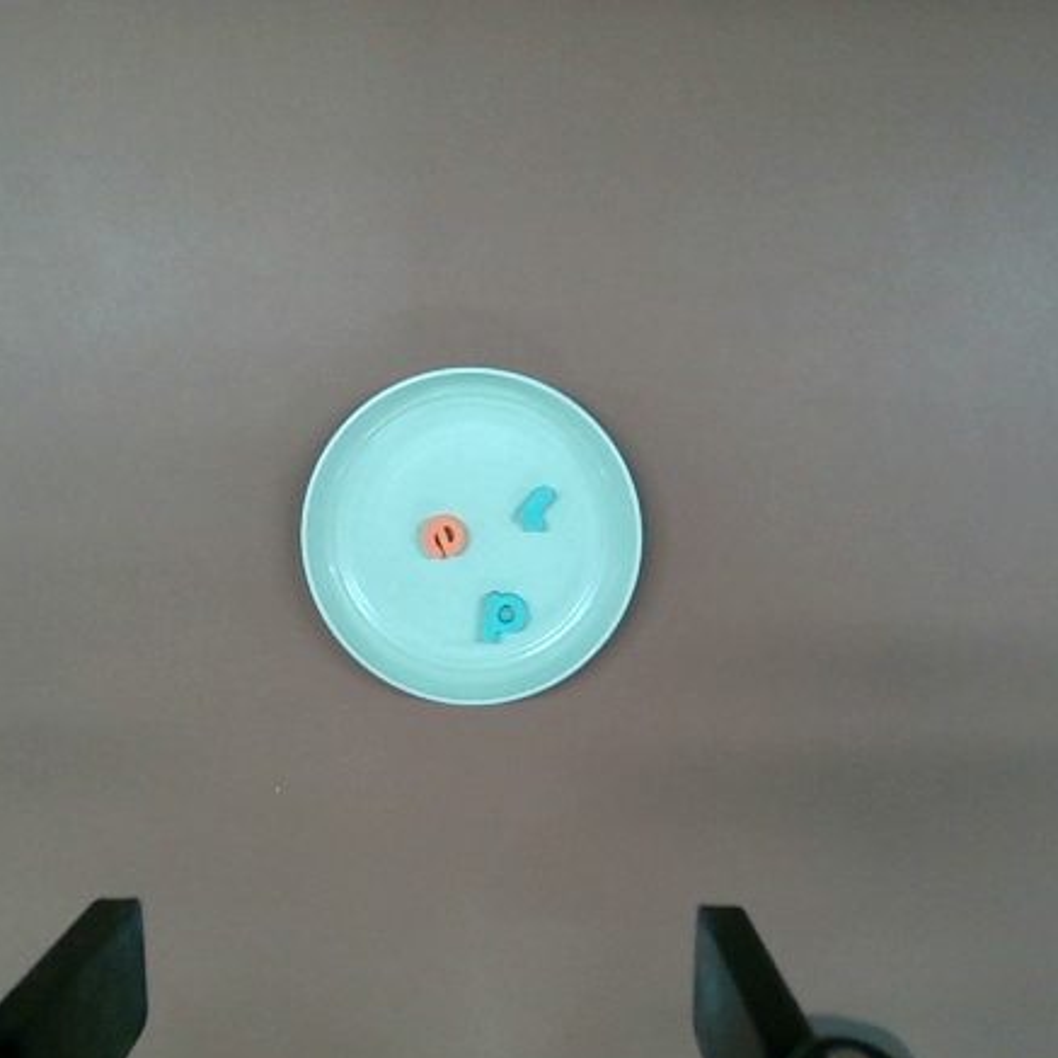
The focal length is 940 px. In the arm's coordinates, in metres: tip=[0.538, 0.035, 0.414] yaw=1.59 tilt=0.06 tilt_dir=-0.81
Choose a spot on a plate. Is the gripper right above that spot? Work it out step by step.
Plate: pixel (470, 514)
Going straight down, the gripper lands at: (495, 577)
Gap right in the image: about -0.014 m
Gap up in the image: about 0.038 m
Image right, in the arm's axes = (cos(yaw), sin(yaw)) = (cos(1.59), sin(1.59)) = (-0.019, 1.000)
Image up, in the arm's axes = (-sin(yaw), cos(yaw)) = (-1.000, -0.019)
Move = gap right * image right + gap up * image up = -0.014 * (-0.019, 1.000) + 0.038 * (-1.000, -0.019) = (-0.038, -0.015) m
New position = tip + move = (0.538, 0.035) + (-0.038, -0.015) = (0.500, 0.020) m
Length of the move = sqrt((-0.038)^2 + (-0.015)^2) = 0.041 m
Lined up (within 0.02 m)? 0.041 >= 0.02, so no
